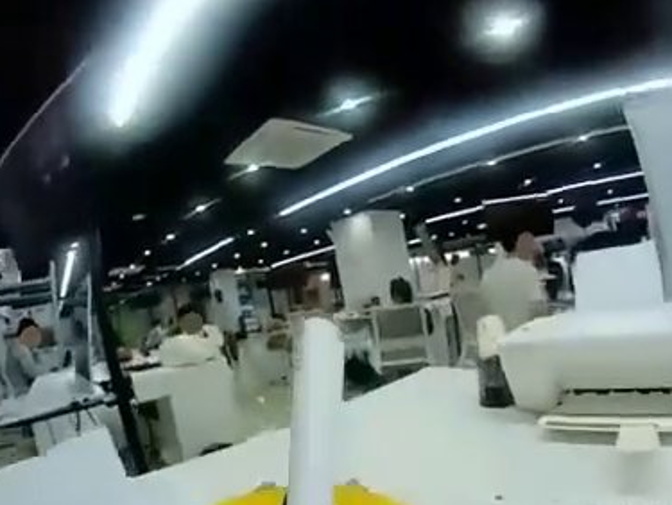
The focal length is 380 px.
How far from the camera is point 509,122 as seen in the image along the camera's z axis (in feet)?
11.616

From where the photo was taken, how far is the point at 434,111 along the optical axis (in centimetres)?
342.0

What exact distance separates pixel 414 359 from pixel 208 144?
264.0 centimetres

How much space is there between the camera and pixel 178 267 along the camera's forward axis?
499.1cm

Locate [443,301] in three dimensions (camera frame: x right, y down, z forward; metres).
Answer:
(0.987, 0.427, 3.343)

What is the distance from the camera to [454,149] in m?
4.450

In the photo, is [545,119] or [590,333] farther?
[545,119]

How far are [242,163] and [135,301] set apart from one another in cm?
272.2

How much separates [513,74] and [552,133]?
1.614 meters

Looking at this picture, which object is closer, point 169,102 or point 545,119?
point 169,102

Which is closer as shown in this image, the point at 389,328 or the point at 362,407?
the point at 362,407

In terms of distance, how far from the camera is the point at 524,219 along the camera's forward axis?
2.685 m

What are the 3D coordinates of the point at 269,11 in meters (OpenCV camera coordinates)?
(-0.361, -1.508, 1.956)

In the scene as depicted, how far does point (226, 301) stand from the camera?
504.9 centimetres

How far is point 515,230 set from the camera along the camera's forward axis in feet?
8.871

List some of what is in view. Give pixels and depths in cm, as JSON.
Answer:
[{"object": "white printer", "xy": [613, 364], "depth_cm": 46.4}]

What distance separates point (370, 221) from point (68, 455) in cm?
565.3

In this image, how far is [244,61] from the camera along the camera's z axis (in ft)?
7.790
